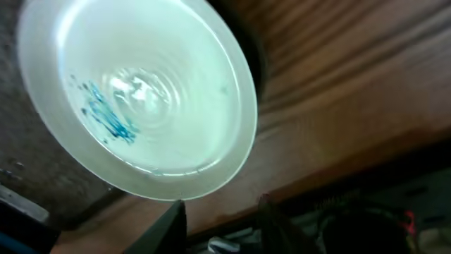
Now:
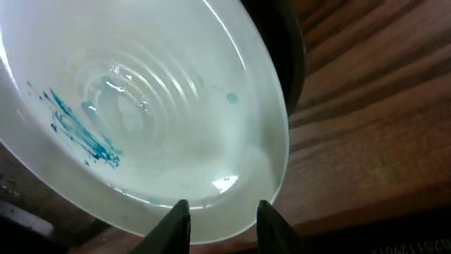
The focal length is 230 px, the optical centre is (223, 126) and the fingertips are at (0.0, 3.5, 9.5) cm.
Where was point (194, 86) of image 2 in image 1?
[200, 81]
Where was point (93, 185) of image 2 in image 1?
[108, 159]
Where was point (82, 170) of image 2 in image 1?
[100, 147]
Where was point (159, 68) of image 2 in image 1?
[177, 69]
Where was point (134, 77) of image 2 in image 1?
[158, 75]
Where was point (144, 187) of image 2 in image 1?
[150, 161]
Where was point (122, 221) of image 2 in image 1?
[133, 188]
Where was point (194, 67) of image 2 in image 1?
[200, 68]
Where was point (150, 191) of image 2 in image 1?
[155, 165]
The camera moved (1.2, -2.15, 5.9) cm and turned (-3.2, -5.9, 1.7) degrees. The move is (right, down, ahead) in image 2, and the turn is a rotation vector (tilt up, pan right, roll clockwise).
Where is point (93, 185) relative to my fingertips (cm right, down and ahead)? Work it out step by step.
Match in image 1: (108, 159)
Lens distortion: small
With the camera's turn undone = (108, 159) rotated by (3.2, 5.9, -1.7) degrees = (138, 148)
Shift in x = 138 - 93 = 45 px
Pixels from centre = 138 - 223 = -85 px
Depth = (focal length * move right - pixels from centre * move ahead) / shift = (230 * 1.2 - (-85) * 5.9) / 45 = (276 - (-501.5)) / 45 = 777.5 / 45 = 17.3 cm
Right of the camera = (x - centre x) * depth / focal length = (93 - 223) * 17.3 / 230 = -9.8 cm
Down from the camera = (y - centre y) * depth / focal length = (185 - 126) * 17.3 / 230 = 4.4 cm
Offset = (right, down, depth) - fingertips = (-9.8, 4.4, 17.3) - (0.0, 3.5, 9.5) = (-9.8, 0.9, 7.8) cm
Between the fingers? no
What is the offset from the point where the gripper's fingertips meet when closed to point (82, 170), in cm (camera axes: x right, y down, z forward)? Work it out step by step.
Match in image 1: (100, 147)
Lens distortion: small
With the camera's turn undone = (100, 147) rotated by (3.2, 5.9, -1.7) degrees = (130, 137)
Shift in x = 130 - 82 = 48 px
Pixels from centre = 130 - 223 = -93 px
Depth = (focal length * move right - pixels from centre * move ahead) / shift = (230 * 1.2 - (-93) * 5.9) / 48 = (276 - (-548.7)) / 48 = 824.7 / 48 = 17.2 cm
Right of the camera ≈ -10.7 cm
Down from the camera ≈ 3.3 cm
Offset = (right, down, depth) - fingertips = (-10.7, 3.3, 17.2) - (0.0, 3.5, 9.5) = (-10.7, -0.2, 7.7) cm
Between the fingers? no
